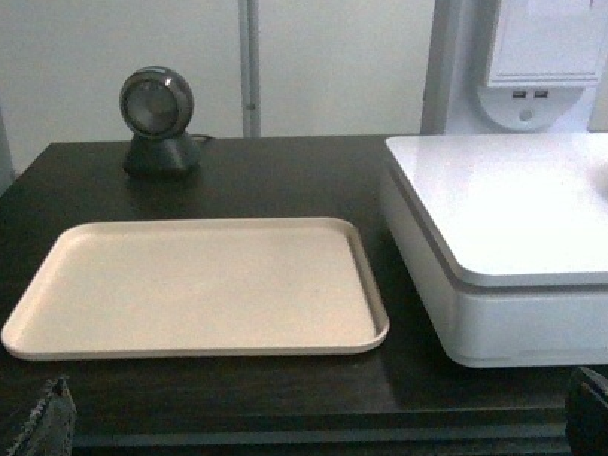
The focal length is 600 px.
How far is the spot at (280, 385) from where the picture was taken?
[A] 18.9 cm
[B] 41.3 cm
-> [B]
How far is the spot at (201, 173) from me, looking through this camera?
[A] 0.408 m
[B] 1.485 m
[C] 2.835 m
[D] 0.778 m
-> [D]
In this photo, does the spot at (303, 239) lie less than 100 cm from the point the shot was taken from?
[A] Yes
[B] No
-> [A]
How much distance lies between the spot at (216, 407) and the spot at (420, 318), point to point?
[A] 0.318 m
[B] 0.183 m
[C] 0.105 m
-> [B]
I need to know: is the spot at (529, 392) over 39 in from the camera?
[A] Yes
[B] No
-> [B]
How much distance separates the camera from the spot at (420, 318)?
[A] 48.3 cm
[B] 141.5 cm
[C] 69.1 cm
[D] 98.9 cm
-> [A]
